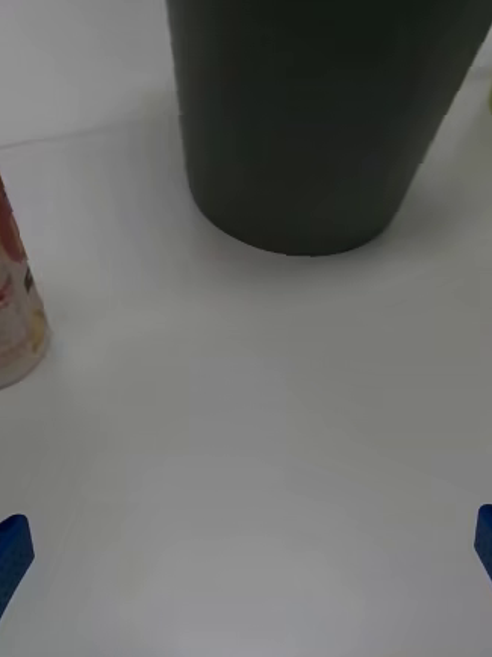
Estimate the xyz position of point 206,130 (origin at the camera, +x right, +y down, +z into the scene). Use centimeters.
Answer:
(-2.2, -11.3, 34.8)

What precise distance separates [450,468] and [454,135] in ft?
0.964

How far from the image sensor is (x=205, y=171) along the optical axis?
37.7cm

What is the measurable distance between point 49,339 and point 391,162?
21.9 centimetres

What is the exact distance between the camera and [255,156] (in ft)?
1.097

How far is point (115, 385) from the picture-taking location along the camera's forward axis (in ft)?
1.068

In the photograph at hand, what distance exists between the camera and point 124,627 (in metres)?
0.255

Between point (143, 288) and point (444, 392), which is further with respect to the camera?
point (143, 288)

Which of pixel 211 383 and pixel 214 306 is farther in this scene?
pixel 214 306

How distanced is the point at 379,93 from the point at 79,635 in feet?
0.941

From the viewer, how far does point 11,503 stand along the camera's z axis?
0.932 ft

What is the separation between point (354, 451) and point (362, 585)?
68 mm

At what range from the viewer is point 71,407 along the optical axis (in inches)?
12.44

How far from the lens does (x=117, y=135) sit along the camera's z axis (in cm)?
45.2

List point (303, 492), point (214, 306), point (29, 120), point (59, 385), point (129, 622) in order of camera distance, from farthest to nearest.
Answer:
point (29, 120)
point (214, 306)
point (59, 385)
point (303, 492)
point (129, 622)

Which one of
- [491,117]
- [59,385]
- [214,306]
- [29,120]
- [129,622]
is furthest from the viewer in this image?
[491,117]

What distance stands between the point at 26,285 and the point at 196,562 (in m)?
0.157

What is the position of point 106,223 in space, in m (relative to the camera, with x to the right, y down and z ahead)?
(-0.092, -0.069, 0.398)

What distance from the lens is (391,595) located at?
0.884 feet

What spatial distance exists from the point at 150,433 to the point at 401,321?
0.167m

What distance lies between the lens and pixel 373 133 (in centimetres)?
31.5

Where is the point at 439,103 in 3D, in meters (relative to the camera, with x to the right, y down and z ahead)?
(0.104, -0.121, 0.323)

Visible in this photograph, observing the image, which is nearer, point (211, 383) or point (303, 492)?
point (303, 492)
